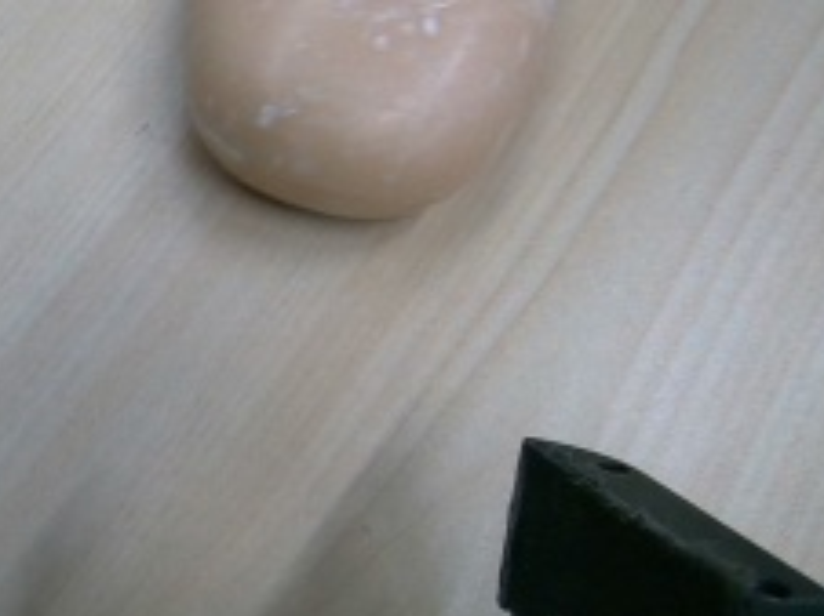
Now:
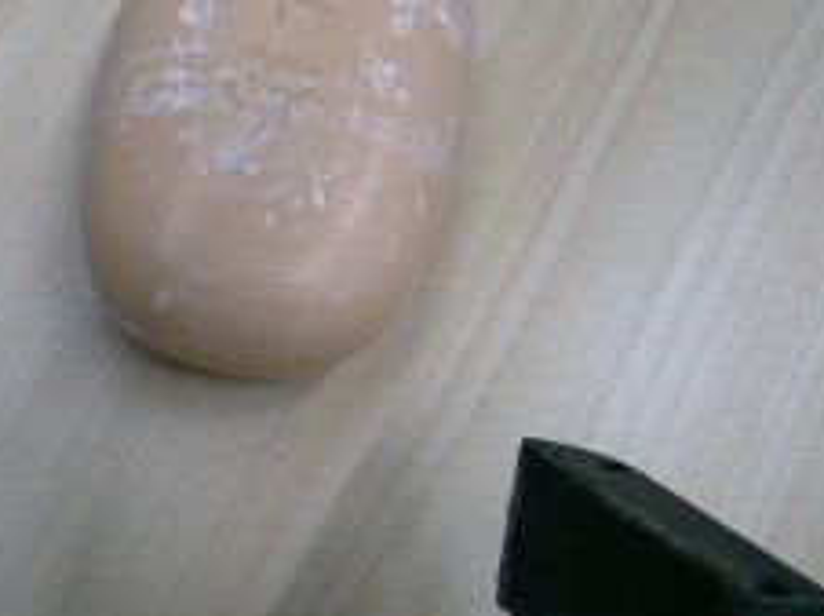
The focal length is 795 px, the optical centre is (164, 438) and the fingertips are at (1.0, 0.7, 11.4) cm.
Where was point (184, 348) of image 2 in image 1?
[281, 171]
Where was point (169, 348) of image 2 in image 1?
[265, 174]
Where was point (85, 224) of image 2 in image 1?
[191, 48]
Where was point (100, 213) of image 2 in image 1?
[210, 31]
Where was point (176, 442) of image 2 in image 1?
[258, 278]
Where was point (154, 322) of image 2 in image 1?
[256, 140]
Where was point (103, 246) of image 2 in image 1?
[212, 63]
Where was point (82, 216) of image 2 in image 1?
[184, 46]
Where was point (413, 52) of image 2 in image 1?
out of view
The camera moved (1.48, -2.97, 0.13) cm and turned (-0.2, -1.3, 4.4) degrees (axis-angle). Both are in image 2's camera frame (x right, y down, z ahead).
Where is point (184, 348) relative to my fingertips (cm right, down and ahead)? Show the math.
In image 1: (281, 171)
Lens distortion: small
Corrected for the turn = (281, 171) rotated by (0.2, 1.3, -4.4) degrees = (279, 158)
Disparity in y = 158 − 348 = -190 px
Pixels from centre = 158 − 438 = -280 px
Depth = (focal length × move down − pixels from centre × move ahead) / disparity = (795 × (-2.97) − (-280) × 0.13) / (-190) = (-2361.15 − (-36.4)) / (-190) = -2324.75 / (-190) = 12.2 cm
Right of the camera = (x − centre x) × depth / focal length = (184 − 164) × 12.2 / 795 = 0.3 cm
Down from the camera = (y − centre y) × depth / focal length = (348 − 438) × 12.2 / 795 = -1.4 cm
Offset = (right, down, depth) − fingertips = (0.3, -1.4, 12.2) − (1.0, 0.7, 11.4) = (-0.7, -2.1, 0.8) cm
Between the fingers? maybe
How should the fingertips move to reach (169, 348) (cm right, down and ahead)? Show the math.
In image 1: (265, 174)
Lens distortion: small
Corrected for the turn = (265, 174) rotated by (0.2, 1.3, -4.4) degrees = (263, 162)
Disparity in y = 162 − 348 = -186 px
Pixels from centre = 162 − 438 = -276 px
Depth = (focal length × move down − pixels from centre × move ahead) / disparity = (795 × (-2.97) − (-276) × 0.13) / (-186) = (-2361.15 − (-35.88)) / (-186) = -2325.27 / (-186) = 12.5 cm
Right of the camera = (x − centre x) × depth / focal length = (169 − 164) × 12.5 / 795 = 0.1 cm
Down from the camera = (y − centre y) × depth / focal length = (348 − 438) × 12.5 / 795 = -1.4 cm
Offset = (right, down, depth) − fingertips = (0.1, -1.4, 12.5) − (1.0, 0.7, 11.4) = (-0.9, -2.1, 1.1) cm
Between the fingers? no
